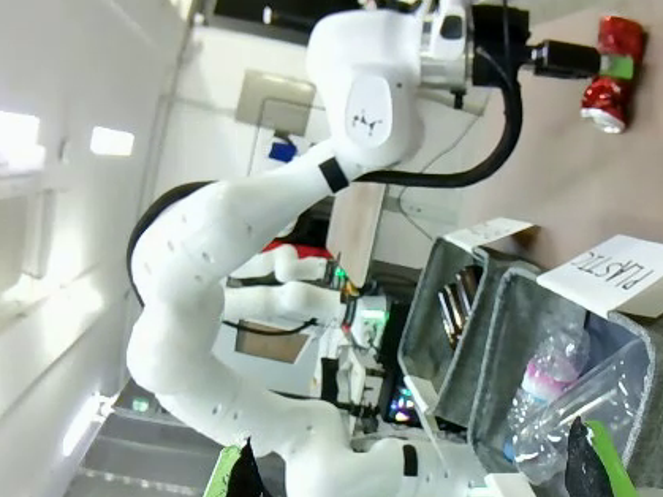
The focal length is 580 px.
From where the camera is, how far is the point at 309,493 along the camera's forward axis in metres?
0.725

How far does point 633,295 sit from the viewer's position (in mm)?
369

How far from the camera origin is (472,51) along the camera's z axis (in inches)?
20.75

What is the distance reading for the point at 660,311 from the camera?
371mm

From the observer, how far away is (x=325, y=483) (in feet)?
2.380

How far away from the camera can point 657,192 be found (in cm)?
47.5

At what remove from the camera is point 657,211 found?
47.2 cm

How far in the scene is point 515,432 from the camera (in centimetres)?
56.4

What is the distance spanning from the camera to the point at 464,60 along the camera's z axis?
0.531 metres
